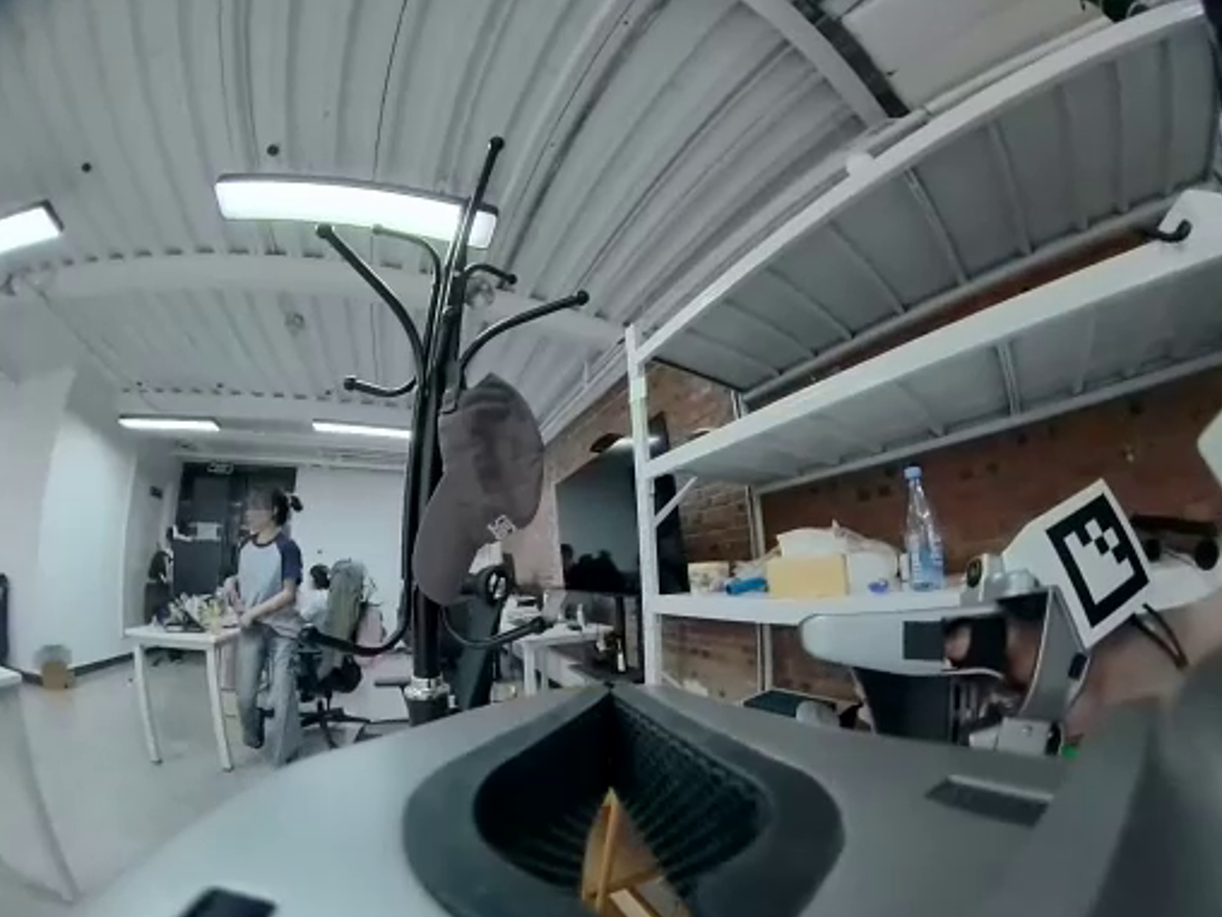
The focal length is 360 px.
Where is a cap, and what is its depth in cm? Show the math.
Pixel: (477, 468)
Edges: (435, 484), (539, 504)
Span in pixels = sqrt((539 - 435)^2 + (504 - 484)^2) = 106 px
Actual span: about 11.8 cm
Depth = focal length * actual span / span in pixels = 360 * 11.8 / 106 = 40.1 cm
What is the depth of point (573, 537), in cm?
219.6
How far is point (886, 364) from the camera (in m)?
0.528
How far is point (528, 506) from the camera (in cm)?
41.4
